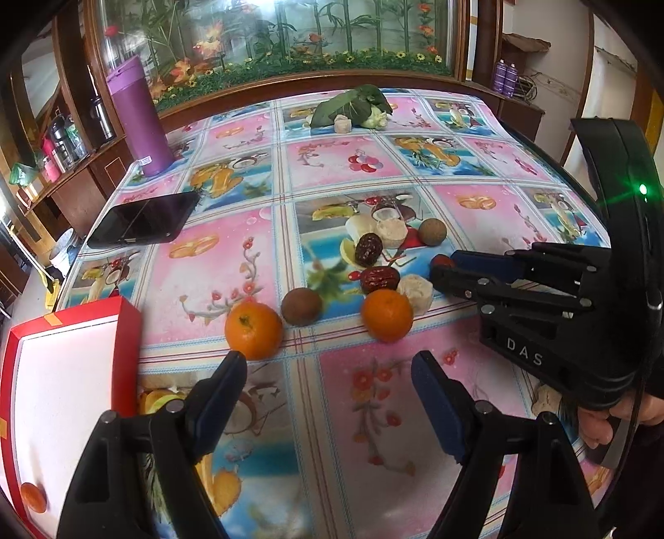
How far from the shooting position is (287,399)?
0.137 meters

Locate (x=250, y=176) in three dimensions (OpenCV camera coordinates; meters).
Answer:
(-0.093, -0.131, 0.278)

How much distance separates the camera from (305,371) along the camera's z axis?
147 mm

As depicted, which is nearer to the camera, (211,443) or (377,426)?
(211,443)

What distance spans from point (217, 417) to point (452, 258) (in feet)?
0.588

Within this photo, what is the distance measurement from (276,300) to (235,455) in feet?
0.352

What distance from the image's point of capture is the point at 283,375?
14.5 centimetres

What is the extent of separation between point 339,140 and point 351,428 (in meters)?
0.344

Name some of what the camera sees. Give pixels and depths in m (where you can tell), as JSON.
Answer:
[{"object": "brown round fruit", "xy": [432, 231], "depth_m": 0.184}, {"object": "brown kiwi", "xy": [302, 306], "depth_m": 0.151}, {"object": "red box", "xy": [62, 373]}, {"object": "leafy green vegetable", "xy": [353, 108], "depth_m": 0.325}, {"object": "black phone", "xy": [145, 220], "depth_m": 0.233}, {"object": "purple flask", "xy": [139, 118], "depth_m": 0.249}]

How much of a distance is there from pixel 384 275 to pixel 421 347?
0.173 feet

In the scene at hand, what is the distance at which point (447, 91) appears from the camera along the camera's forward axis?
91.9 centimetres

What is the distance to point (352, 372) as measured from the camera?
14.4 cm

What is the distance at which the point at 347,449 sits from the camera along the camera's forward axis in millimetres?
118

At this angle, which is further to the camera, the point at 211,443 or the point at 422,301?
the point at 422,301

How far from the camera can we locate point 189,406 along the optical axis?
70mm

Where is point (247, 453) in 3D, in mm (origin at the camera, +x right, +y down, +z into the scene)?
(-46, 96, 118)

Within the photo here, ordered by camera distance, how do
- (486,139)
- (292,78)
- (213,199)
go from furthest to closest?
(292,78), (486,139), (213,199)

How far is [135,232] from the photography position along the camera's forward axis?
22.3cm
